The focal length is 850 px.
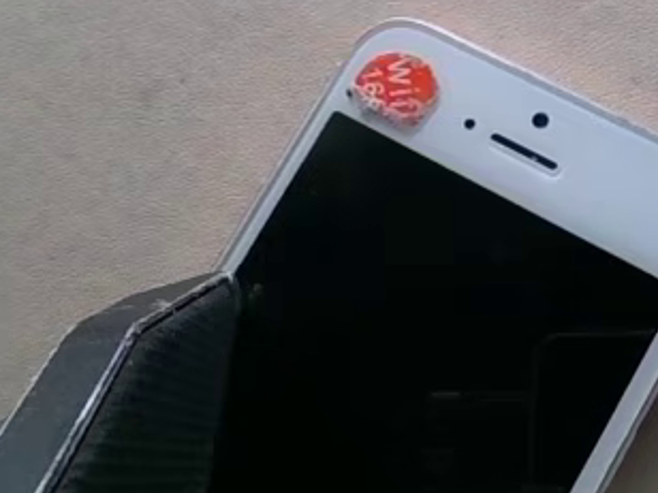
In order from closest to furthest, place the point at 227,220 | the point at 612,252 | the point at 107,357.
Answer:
the point at 107,357 → the point at 612,252 → the point at 227,220

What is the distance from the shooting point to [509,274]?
103mm

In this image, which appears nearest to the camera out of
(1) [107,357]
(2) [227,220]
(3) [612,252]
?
(1) [107,357]

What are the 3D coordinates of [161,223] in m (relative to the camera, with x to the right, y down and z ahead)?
(-0.024, -0.004, 0.129)

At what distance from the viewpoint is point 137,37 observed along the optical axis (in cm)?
13.7

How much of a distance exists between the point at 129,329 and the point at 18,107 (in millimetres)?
75

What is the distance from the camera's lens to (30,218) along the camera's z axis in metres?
0.135

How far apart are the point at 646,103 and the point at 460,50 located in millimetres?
26

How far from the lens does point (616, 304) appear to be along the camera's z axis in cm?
9.7

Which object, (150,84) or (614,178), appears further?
(150,84)

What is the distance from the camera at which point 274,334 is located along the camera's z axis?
11.1 centimetres

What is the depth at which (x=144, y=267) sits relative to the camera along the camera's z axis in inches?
5.06

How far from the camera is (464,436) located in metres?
0.099

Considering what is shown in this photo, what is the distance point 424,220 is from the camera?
0.109 metres

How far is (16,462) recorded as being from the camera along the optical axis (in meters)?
0.066

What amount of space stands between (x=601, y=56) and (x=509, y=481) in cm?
5.9

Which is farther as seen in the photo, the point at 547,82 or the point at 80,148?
the point at 80,148

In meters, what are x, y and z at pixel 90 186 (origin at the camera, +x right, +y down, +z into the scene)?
(-0.036, -0.009, 0.134)

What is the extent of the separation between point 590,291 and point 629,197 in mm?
13

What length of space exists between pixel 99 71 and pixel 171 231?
30 millimetres

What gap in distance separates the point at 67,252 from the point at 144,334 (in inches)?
2.30

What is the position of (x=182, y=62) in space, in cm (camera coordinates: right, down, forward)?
(-2.2, -2.8, 13.4)

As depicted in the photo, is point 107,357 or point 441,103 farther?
point 441,103
